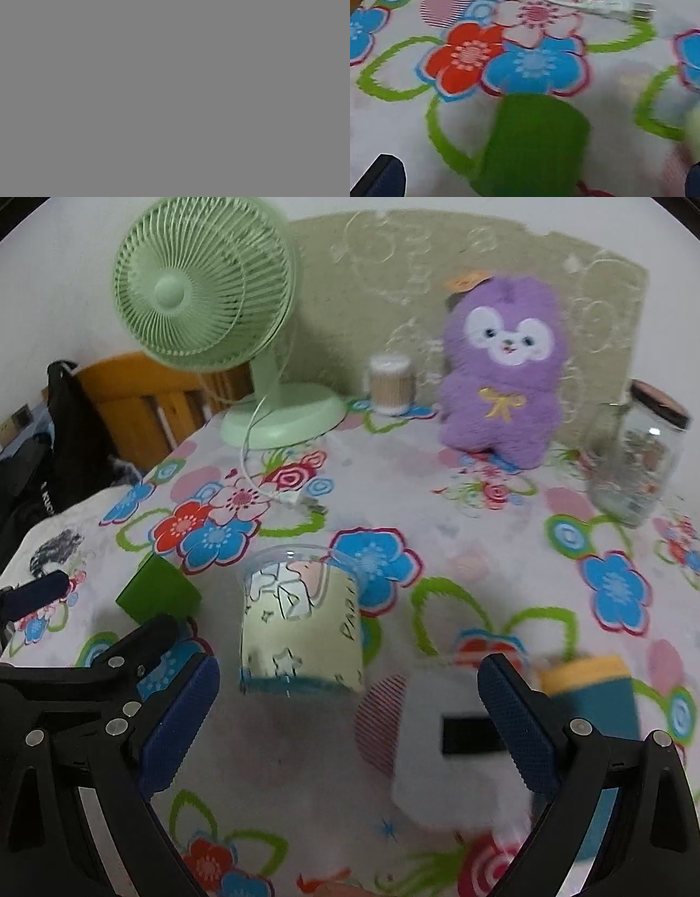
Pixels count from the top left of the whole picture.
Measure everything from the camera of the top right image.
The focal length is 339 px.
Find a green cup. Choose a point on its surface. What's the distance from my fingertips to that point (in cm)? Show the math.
Where the fingertips would meet: at (542, 150), depth ≈ 13.1 cm
Green cup: at (534, 154), depth ≈ 14.4 cm
Ahead = object depth - fingertip depth = 14.4 - 13.1 = 1.3 cm
Right of the fingertips ≈ -0.3 cm
Down from the fingertips ≈ 0.5 cm
Straight-line distance = √(ahead² + right² + down²) = √(1.3² + (-0.3)² + 0.5²) = 1.4 cm
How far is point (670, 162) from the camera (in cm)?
18.4
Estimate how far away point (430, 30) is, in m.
0.267
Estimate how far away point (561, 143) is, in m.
0.150
